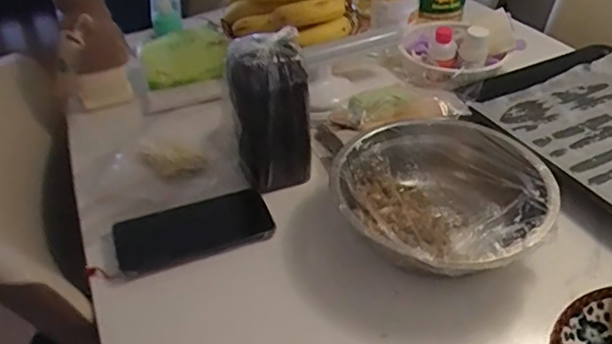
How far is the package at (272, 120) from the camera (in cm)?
61.2
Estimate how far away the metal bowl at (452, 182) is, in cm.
56.1
